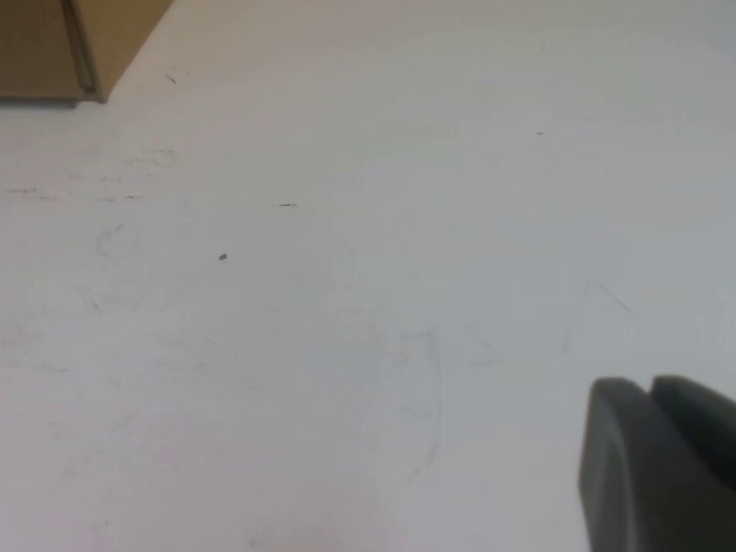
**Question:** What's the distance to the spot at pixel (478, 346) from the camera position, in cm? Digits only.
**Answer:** 31.9

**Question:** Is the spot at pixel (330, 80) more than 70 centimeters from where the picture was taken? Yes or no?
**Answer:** No

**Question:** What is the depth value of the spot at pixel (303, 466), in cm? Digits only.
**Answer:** 27.6

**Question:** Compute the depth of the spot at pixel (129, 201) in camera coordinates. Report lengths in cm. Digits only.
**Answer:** 40.3

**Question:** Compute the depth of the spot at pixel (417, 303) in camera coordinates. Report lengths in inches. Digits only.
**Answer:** 13.4

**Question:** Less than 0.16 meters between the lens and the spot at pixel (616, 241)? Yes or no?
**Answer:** No

